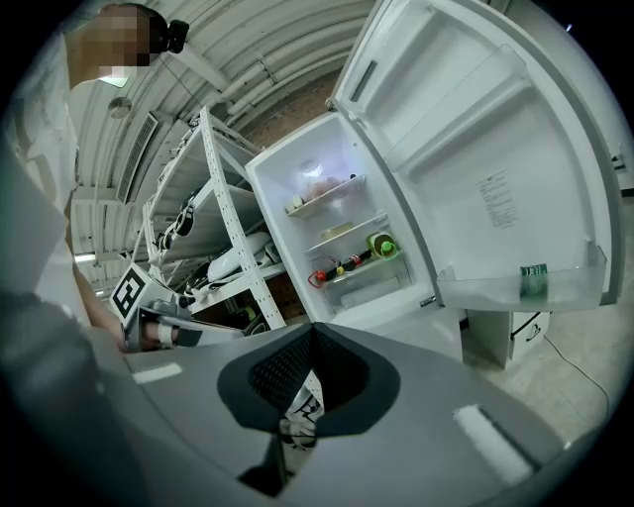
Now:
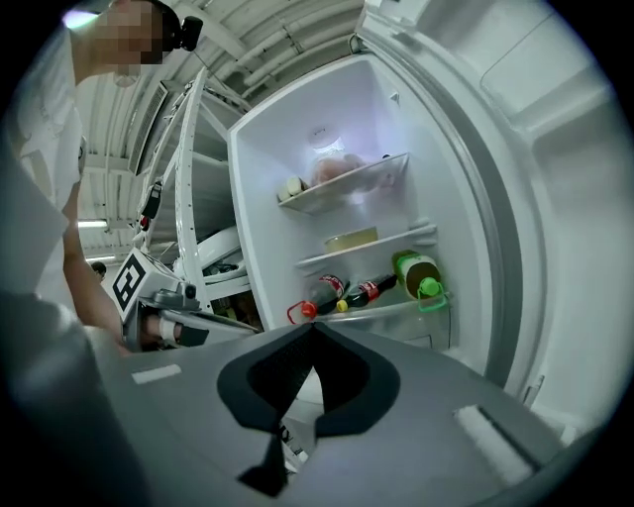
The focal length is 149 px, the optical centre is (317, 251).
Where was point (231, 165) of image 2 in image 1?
[256, 192]
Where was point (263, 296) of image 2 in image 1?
[294, 269]
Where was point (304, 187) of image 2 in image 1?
[304, 202]
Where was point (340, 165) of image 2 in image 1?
[326, 186]
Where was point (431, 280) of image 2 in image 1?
[387, 242]
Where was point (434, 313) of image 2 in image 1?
[394, 260]
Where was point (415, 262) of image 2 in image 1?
[377, 236]
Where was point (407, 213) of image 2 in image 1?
[370, 207]
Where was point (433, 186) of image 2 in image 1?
[379, 192]
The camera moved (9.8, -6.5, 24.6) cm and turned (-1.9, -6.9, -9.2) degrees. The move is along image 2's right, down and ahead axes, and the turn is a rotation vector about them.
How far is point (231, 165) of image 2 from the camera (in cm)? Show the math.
Match in image 1: (256, 192)
Lens distortion: too large to triangulate
Depth by eye: about 34.6 cm
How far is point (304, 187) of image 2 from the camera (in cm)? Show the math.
Match in image 1: (304, 202)
Lens distortion: small
Corrected for the turn = (304, 202) rotated by (1.9, 6.9, 9.2) degrees = (330, 196)
Parallax in x = 330 - 304 = 26 px
Pixels from centre = 330 - 317 = 13 px
Depth = (focal length * move right - pixels from centre * move ahead) / parallax = (149 * 9.8 - 13 * 24.6) / 26 = (1460.2 - 319.8) / 26 = 1140.4 / 26 = 43.9 cm
